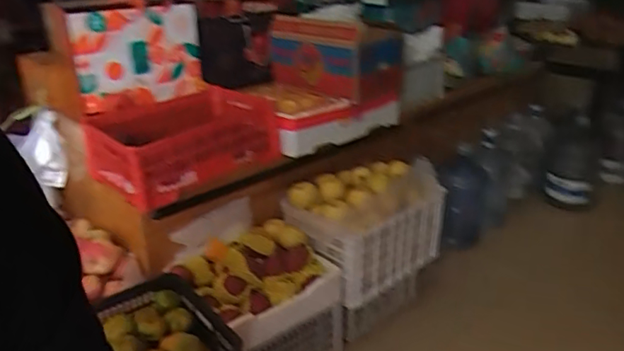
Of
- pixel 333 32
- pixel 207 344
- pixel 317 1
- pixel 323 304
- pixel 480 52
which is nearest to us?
pixel 207 344

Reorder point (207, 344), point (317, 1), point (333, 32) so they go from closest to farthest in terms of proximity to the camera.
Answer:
point (207, 344)
point (333, 32)
point (317, 1)

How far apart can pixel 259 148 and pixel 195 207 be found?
0.888 feet

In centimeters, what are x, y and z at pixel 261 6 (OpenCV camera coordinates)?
(-19.1, -64.1, 205.3)

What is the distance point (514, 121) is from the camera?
2573 mm

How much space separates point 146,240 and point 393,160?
94.8 cm

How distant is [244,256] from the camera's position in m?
1.666

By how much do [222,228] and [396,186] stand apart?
2.029ft

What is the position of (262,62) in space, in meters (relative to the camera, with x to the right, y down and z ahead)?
(-0.184, -0.423, 2.034)

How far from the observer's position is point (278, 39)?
6.478 feet

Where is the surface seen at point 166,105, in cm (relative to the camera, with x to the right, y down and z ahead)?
(-49.8, -24.1, 185.9)

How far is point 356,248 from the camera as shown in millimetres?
1666

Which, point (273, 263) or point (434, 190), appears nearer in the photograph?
point (273, 263)

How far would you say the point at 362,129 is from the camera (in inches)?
77.34

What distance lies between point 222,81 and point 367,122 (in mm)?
607

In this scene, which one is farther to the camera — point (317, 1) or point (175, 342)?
point (317, 1)

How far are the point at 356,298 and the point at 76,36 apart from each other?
1.243 m

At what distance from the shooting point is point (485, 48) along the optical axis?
262.1 centimetres

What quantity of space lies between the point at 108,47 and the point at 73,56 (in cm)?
11.5

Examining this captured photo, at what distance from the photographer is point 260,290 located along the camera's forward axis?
5.260 feet

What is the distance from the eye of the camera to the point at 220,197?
176.5 centimetres

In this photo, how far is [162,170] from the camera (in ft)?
5.079
